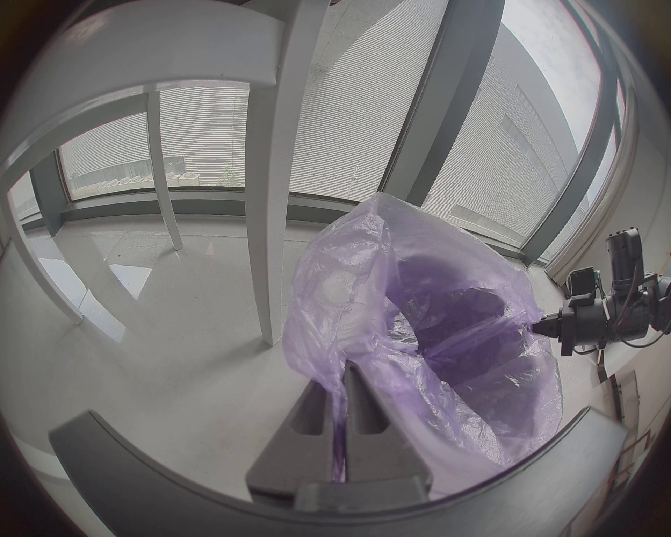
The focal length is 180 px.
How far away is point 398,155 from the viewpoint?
51.1cm

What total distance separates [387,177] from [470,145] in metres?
0.378

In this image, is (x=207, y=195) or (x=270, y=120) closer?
(x=270, y=120)

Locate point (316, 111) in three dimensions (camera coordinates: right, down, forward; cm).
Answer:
(-5.4, -45.6, 41.6)

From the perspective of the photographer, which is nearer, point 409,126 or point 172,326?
point 172,326

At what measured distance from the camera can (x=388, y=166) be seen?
562 millimetres

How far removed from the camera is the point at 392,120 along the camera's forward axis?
455mm

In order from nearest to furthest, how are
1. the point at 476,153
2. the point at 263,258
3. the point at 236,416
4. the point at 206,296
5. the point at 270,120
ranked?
the point at 270,120 → the point at 263,258 → the point at 236,416 → the point at 206,296 → the point at 476,153

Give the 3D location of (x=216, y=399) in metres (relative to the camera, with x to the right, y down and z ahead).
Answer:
(-0.189, 0.209, 0.219)

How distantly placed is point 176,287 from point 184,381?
206mm

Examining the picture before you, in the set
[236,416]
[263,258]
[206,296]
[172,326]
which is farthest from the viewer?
[206,296]

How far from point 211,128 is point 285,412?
719mm

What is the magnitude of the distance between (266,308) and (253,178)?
159 millimetres

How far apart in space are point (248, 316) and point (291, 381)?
150 mm

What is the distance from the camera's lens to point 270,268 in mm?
168

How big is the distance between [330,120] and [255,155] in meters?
0.505

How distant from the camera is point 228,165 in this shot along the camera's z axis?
1.559 feet

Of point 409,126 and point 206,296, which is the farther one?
point 409,126

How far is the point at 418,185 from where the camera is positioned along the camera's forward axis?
463mm

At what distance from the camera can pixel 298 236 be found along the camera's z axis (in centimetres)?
54.3

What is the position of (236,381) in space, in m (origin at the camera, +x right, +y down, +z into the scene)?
(-0.164, 0.186, 0.249)

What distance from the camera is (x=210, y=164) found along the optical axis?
1.492 ft

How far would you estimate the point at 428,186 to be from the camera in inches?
18.37
